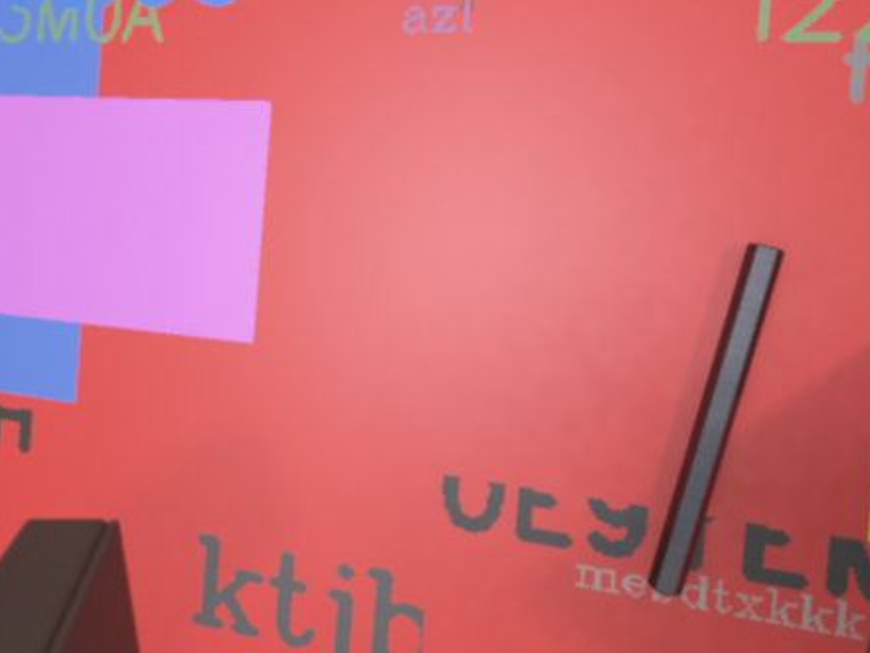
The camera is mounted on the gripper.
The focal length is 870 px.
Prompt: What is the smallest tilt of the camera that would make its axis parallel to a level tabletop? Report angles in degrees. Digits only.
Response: 76

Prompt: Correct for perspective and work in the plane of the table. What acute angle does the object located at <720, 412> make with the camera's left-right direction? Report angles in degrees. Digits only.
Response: 74

